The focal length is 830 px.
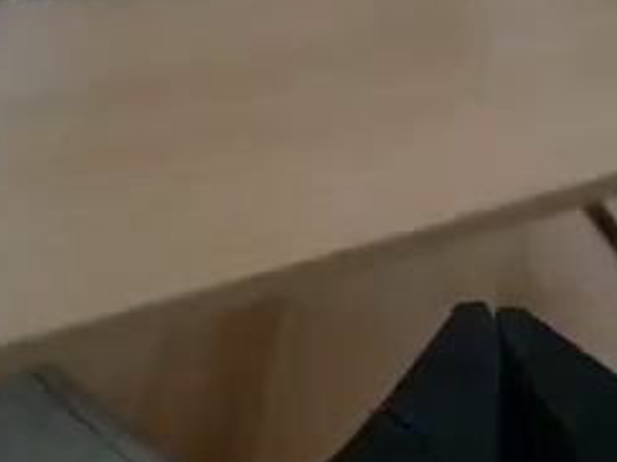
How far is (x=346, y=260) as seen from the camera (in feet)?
0.83

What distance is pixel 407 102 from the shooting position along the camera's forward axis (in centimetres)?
29.9

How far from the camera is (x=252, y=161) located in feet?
0.93

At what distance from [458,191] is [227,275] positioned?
3.08 inches

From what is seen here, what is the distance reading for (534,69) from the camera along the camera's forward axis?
12.08 inches

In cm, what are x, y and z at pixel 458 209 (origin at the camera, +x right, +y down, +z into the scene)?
(4.8, -0.7, 25.9)

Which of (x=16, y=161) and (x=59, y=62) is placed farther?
(x=59, y=62)

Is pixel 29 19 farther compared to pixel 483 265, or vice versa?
pixel 483 265

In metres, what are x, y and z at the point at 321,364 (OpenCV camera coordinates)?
(0.007, 0.063, 0.395)

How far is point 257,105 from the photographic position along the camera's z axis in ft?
1.00

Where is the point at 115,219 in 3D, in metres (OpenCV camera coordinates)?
(-0.060, -0.004, 0.269)

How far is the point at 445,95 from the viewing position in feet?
0.99

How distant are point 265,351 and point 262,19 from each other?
0.515 ft

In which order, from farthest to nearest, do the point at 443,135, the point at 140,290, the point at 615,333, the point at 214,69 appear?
the point at 615,333
the point at 214,69
the point at 443,135
the point at 140,290

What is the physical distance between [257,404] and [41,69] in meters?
0.17

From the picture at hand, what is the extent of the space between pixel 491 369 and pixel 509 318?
1.8cm

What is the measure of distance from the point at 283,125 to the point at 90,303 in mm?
92

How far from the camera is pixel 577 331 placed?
1.294 ft

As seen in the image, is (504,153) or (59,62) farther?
(59,62)

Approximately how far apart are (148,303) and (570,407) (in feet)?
0.61

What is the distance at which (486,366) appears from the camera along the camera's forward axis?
0.272 ft

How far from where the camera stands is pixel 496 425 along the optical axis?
0.236ft

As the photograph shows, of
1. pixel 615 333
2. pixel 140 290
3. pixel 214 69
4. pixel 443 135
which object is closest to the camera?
pixel 140 290
